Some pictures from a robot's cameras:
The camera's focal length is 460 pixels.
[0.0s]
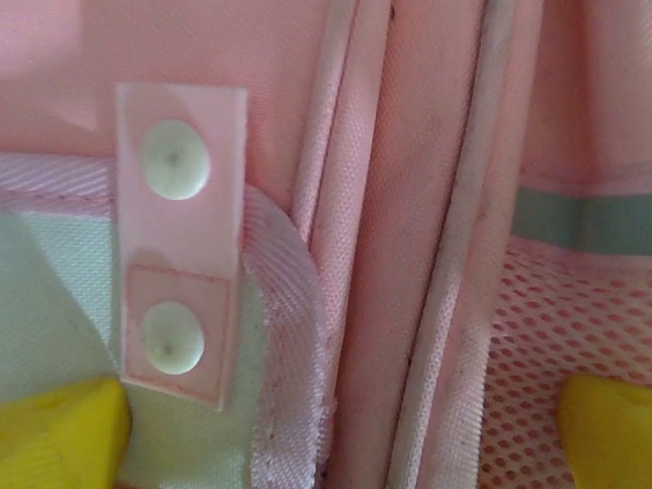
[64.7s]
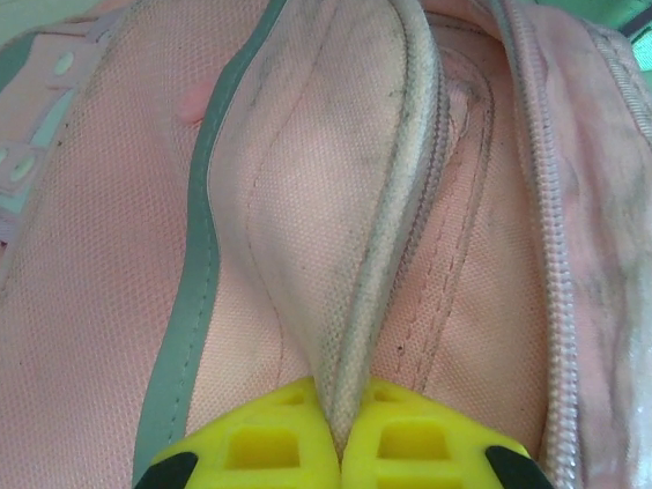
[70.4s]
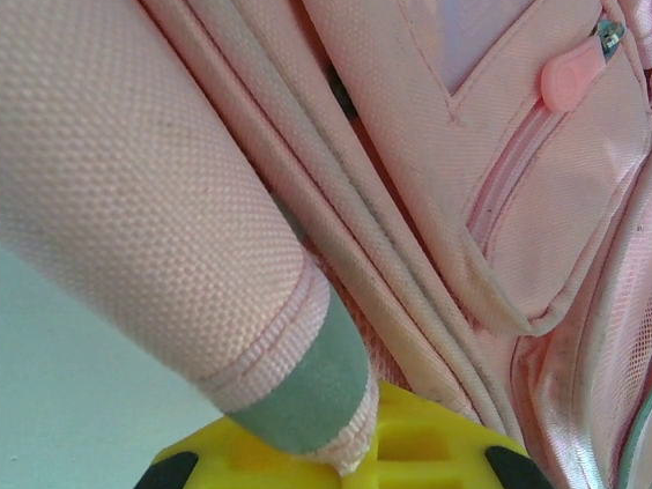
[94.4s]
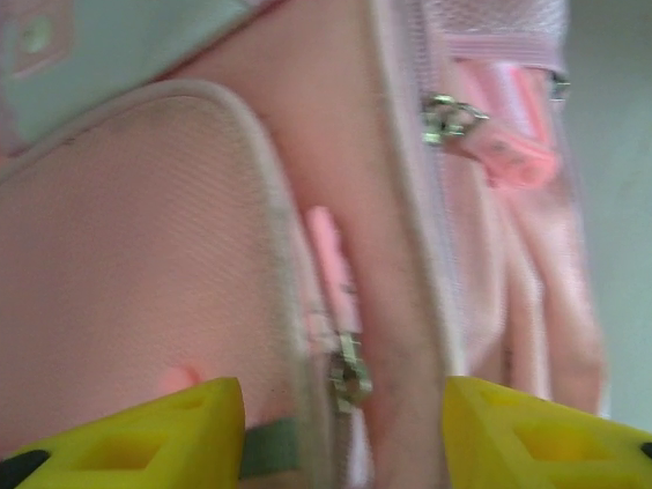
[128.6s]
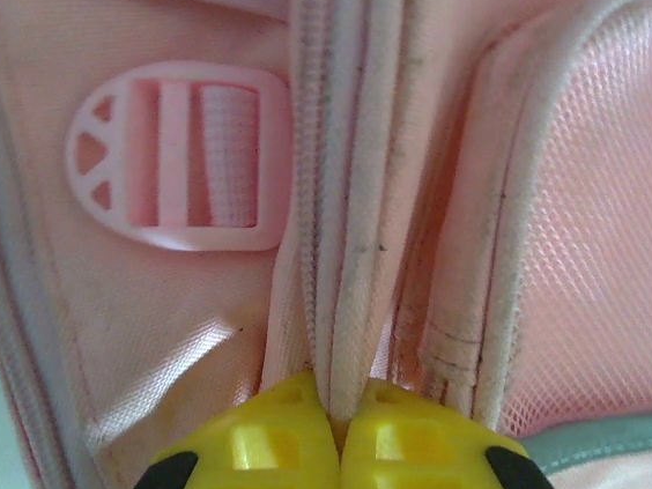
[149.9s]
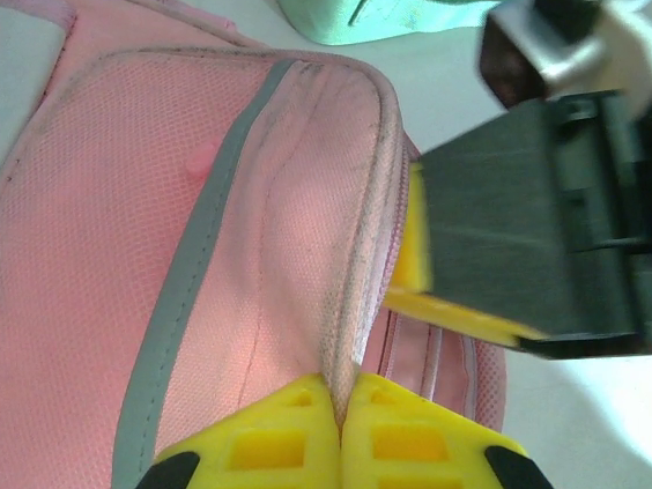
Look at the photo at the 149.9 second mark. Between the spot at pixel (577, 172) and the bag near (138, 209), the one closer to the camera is the spot at pixel (577, 172).
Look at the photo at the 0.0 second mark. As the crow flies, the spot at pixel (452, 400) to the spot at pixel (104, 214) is 7.7 cm.
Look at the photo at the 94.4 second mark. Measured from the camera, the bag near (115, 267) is 12.8 cm away.
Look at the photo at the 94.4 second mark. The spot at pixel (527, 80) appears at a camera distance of 13.0 cm.
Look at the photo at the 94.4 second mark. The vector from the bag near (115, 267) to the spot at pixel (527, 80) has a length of 13.0 cm.
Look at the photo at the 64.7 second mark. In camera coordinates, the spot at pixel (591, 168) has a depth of 9.4 cm.
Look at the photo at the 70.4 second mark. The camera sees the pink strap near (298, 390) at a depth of 6.1 cm.
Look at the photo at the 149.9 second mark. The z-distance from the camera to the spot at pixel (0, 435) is 15.5 cm.
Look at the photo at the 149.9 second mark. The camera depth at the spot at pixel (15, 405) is 15.8 cm.
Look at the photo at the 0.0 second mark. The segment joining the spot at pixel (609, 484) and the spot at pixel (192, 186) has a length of 9.0 cm.
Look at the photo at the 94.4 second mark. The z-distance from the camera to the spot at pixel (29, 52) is 15.1 cm.
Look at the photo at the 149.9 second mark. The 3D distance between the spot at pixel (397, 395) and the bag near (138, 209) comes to 12.2 cm.
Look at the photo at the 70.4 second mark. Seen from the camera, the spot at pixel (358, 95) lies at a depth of 9.7 cm.
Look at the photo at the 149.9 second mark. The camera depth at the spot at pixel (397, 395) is 8.1 cm.
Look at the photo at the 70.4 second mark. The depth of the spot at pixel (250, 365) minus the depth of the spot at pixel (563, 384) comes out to -9.1 cm.
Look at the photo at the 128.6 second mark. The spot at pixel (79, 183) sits 8.9 cm from the camera.
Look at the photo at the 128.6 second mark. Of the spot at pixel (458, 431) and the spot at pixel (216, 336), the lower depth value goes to the spot at pixel (458, 431).
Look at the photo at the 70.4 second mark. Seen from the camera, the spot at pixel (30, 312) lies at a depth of 13.1 cm.
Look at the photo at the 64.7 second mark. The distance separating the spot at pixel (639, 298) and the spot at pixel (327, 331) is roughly 6.2 cm.
